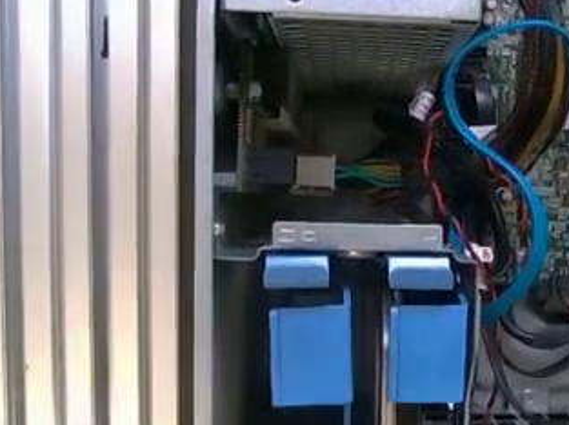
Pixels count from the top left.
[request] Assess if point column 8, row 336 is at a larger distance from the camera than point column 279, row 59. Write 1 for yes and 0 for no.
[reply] 1
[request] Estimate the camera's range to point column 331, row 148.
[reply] approx. 32.0cm
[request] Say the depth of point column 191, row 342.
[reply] approx. 18.0cm
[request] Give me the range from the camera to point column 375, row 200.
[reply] approx. 25.9cm
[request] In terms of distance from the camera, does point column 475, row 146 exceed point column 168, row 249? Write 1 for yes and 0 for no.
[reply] 0
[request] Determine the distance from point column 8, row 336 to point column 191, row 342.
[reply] approx. 21.0cm
